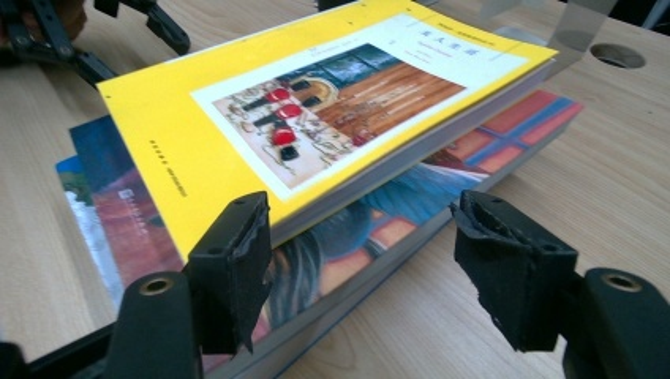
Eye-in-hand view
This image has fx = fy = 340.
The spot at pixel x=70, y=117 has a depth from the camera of 0.270 m.
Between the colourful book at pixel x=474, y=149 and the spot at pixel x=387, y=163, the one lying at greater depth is the colourful book at pixel x=474, y=149.
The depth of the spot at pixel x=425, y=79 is 0.188 m.
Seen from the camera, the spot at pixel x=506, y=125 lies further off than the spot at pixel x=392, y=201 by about 0.032 m.
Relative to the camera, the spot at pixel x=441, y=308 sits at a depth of 0.177 m.
